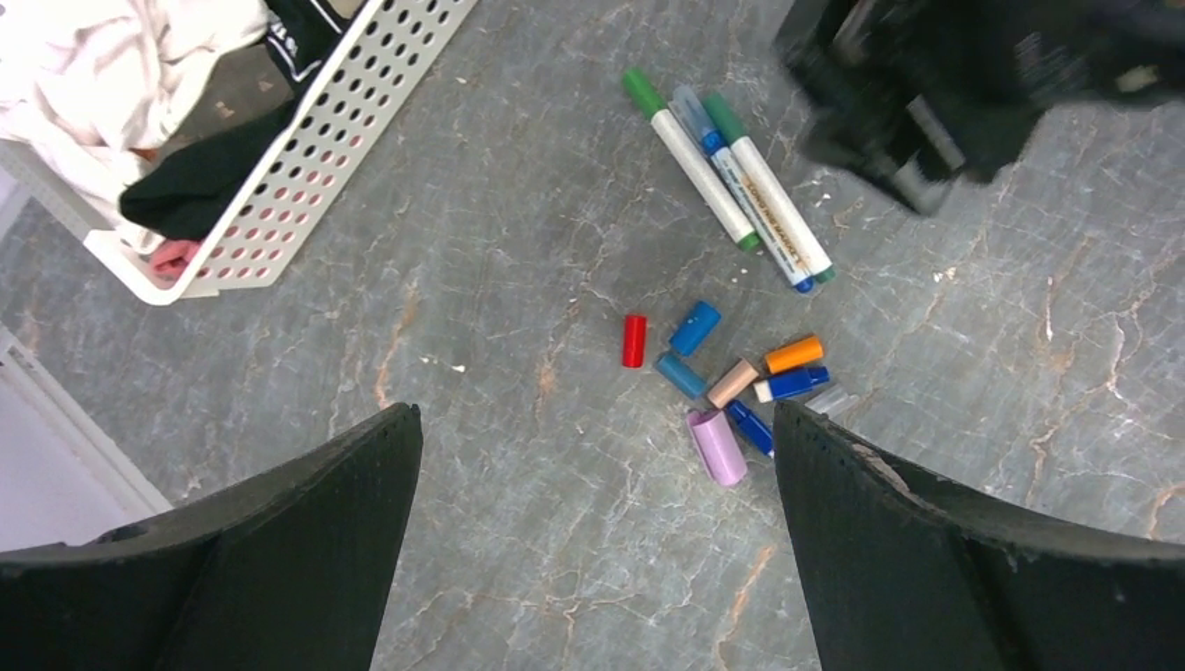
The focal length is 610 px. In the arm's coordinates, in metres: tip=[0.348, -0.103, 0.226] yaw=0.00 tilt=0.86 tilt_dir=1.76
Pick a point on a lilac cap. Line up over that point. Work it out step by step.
Lilac cap: at (713, 436)
Spot straight below the gripper: (674, 354)
Gap right in the image ≈ 0.023 m
Gap up in the image ≈ -0.046 m
Image right, in the arm's axes = (cos(yaw), sin(yaw)) = (cos(0.00), sin(0.00)) = (1.000, 0.000)
Image up, in the arm's axes = (-sin(yaw), cos(yaw)) = (0.000, 1.000)
Move = gap right × image right + gap up × image up = 0.023 × (1.000, 0.000) + (-0.046) × (0.000, 1.000) = (0.023, -0.046) m
Goal = tip + move = (0.348, -0.103) + (0.023, -0.046) = (0.371, -0.149) m
Distance to move = √(0.023² + (-0.046)²) = 0.051 m
Lined up already (within 0.02 m)? 0.051 ≥ 0.02, so no
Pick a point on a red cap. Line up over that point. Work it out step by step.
Red cap: at (635, 322)
Spot straight below the gripper: (674, 354)
Gap right in the image ≈ -0.023 m
Gap up in the image ≈ 0.018 m
Image right, in the arm's axes = (cos(yaw), sin(yaw)) = (cos(0.00), sin(0.00)) = (1.000, 0.000)
Image up, in the arm's axes = (-sin(yaw), cos(yaw)) = (0.000, 1.000)
Move = gap right × image right + gap up × image up = -0.023 × (1.000, 0.000) + 0.018 × (0.000, 1.000) = (-0.023, 0.018) m
Goal = tip + move = (0.348, -0.103) + (-0.023, 0.018) = (0.325, -0.085) m
Distance to move = √((-0.023)² + 0.018²) = 0.029 m
Lined up already (within 0.02 m)? 0.029 ≥ 0.02, so no
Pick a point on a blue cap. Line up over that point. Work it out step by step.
Blue cap: at (702, 320)
Spot straight below the gripper: (674, 354)
Gap right in the image ≈ 0.016 m
Gap up in the image ≈ 0.019 m
Image right, in the arm's axes = (cos(yaw), sin(yaw)) = (cos(0.00), sin(0.00)) = (1.000, 0.000)
Image up, in the arm's axes = (-sin(yaw), cos(yaw)) = (0.000, 1.000)
Move = gap right × image right + gap up × image up = 0.016 × (1.000, 0.000) + 0.019 × (0.000, 1.000) = (0.016, 0.019) m
Goal = tip + move = (0.348, -0.103) + (0.016, 0.019) = (0.364, -0.084) m
Distance to move = √(0.016² + 0.019²) = 0.025 m
Lined up already (within 0.02 m)? 0.025 ≥ 0.02, so no
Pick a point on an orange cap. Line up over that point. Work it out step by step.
Orange cap: at (800, 352)
Spot straight below the gripper: (674, 354)
Gap right in the image ≈ 0.070 m
Gap up in the image ≈ 0.001 m
Image right, in the arm's axes = (cos(yaw), sin(yaw)) = (cos(0.00), sin(0.00)) = (1.000, 0.000)
Image up, in the arm's axes = (-sin(yaw), cos(yaw)) = (0.000, 1.000)
Move = gap right × image right + gap up × image up = 0.070 × (1.000, 0.000) + 0.001 × (0.000, 1.000) = (0.070, 0.001) m
Goal = tip + move = (0.348, -0.103) + (0.070, 0.001) = (0.418, -0.102) m
Distance to move = √(0.070² + 0.001²) = 0.070 m
Lined up already (within 0.02 m)? 0.070 ≥ 0.02, so no
